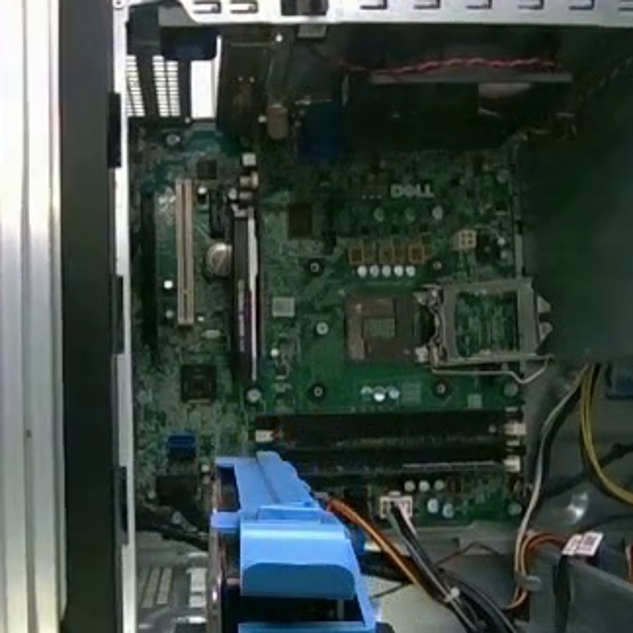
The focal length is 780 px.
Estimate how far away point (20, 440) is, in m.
0.48
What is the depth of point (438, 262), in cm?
47.2
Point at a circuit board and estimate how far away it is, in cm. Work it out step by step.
Location: (331, 313)
Endpoints: (320, 488), (333, 162)
Apparent size = sqrt((333 - 320)^2 + (488 - 162)^2) = 326 px
Actual size: about 19.7 cm
Depth = focal length * actual size / apparent size = 780 * 19.7 / 326 = 47.1 cm
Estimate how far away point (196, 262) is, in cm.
46.3
